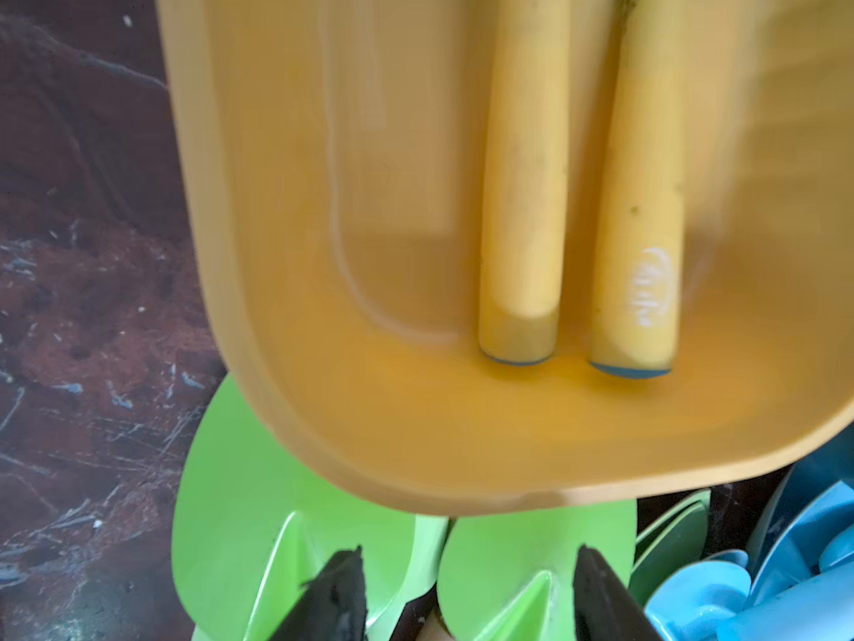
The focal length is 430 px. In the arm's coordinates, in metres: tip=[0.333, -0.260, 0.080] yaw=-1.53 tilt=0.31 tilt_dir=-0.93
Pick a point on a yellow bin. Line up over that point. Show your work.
Yellow bin: at (453, 451)
Spot straight below the gripper: (420, 423)
Gap right in the image: about 0.000 m
Gap up in the image: about 0.020 m (as if seen from straight overhead; perspective puts the point's pixel below the landing spot)
Image right, in the arm's axes = (cos(yaw), sin(yaw)) = (cos(-1.53), sin(-1.53)) = (0.041, -0.999)
Image up, in the arm's axes = (-sin(yaw), cos(yaw)) = (0.999, 0.041)
Move = gap right * image right + gap up * image up = 0.000 * (0.041, -0.999) + 0.020 * (0.999, 0.041) = (0.020, 0.001) m
Goal = tip + move = (0.333, -0.260) + (0.020, 0.001) = (0.353, -0.259) m
Length of the move = sqrt(0.020^2 + 0.001^2) = 0.02002 m
Already lined up (within 0.02 m)? 0.02002 >= 0.02, so no
